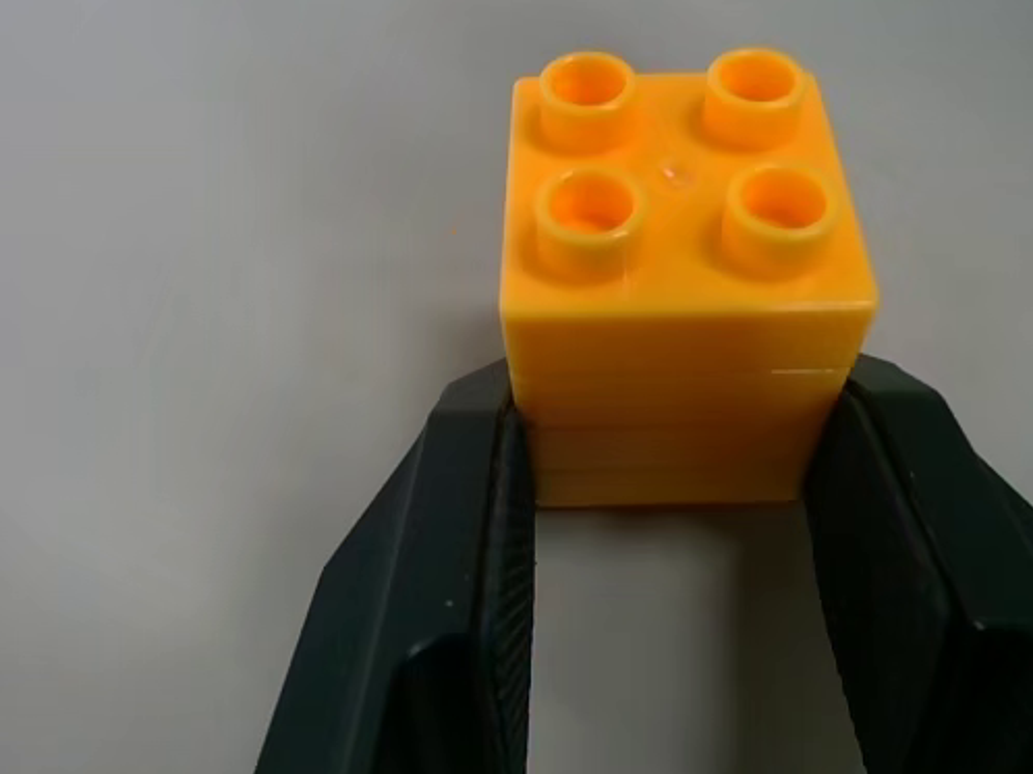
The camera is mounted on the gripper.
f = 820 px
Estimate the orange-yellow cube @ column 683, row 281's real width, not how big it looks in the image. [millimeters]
33 mm

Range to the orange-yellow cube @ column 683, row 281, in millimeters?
71 mm

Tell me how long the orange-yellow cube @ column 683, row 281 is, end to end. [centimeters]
4.8 cm

